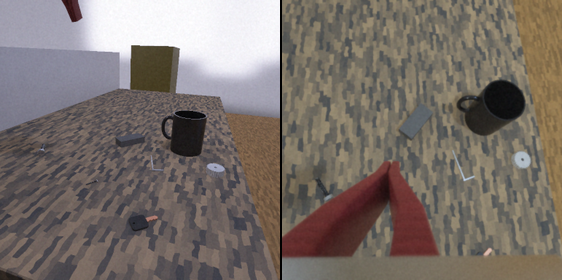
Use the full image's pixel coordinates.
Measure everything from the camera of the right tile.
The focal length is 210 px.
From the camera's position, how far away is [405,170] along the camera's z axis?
474 mm

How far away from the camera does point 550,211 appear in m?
0.50

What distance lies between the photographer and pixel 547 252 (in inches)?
18.64

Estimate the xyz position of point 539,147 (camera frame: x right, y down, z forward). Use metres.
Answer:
(0.293, 0.019, 0.537)

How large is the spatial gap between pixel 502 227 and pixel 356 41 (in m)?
0.57

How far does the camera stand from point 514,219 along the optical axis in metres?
0.48

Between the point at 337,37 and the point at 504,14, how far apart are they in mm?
482

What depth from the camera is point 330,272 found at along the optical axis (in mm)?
39

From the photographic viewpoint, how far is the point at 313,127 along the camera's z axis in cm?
46.8

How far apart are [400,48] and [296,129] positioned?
0.33 meters

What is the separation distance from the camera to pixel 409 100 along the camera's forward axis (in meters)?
0.52

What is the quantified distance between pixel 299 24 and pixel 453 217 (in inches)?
23.95

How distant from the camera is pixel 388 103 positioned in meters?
0.51

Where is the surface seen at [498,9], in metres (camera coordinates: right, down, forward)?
(0.225, -0.387, 0.635)
